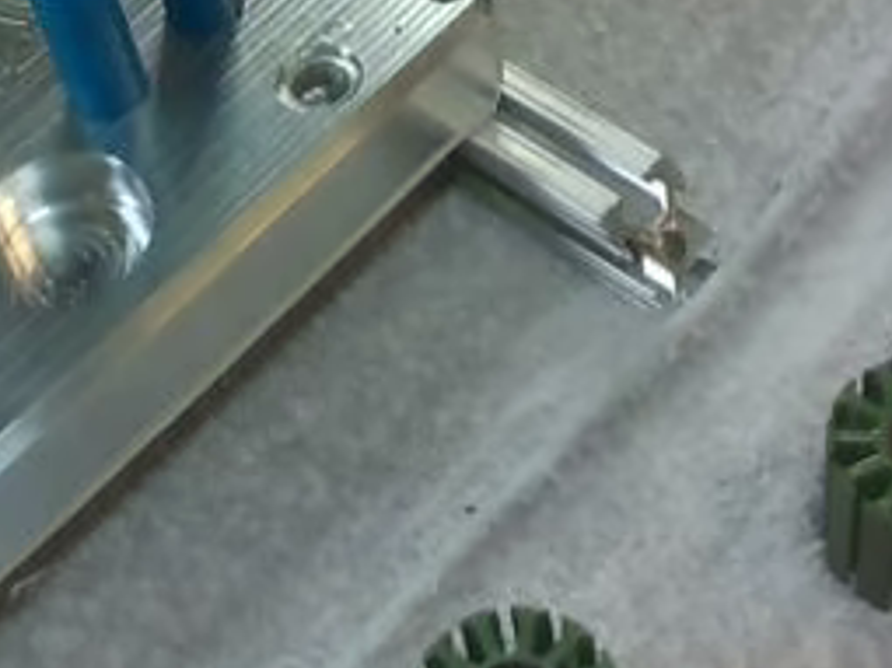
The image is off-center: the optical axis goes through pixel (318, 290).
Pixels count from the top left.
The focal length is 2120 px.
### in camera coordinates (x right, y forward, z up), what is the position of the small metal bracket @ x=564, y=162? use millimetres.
(57, 487, 29)

